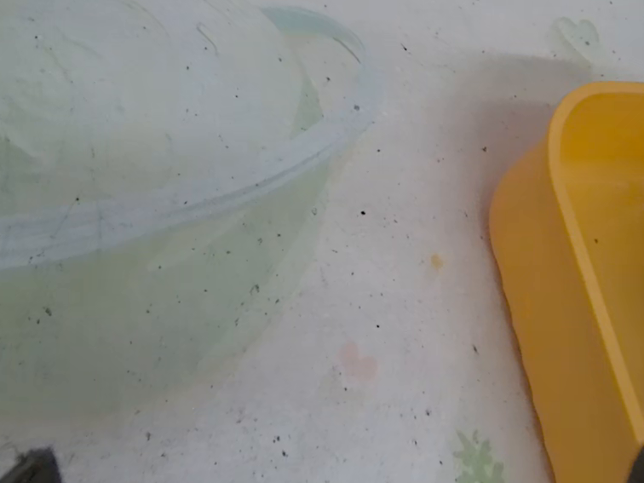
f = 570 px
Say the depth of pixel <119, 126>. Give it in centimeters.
24.0 centimeters
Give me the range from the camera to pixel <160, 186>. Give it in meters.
0.237 meters
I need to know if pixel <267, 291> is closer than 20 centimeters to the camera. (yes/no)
No
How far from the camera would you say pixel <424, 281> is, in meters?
0.262 meters
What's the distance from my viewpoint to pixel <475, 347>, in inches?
10.2 inches
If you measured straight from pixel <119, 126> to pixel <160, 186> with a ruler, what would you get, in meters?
0.030 meters
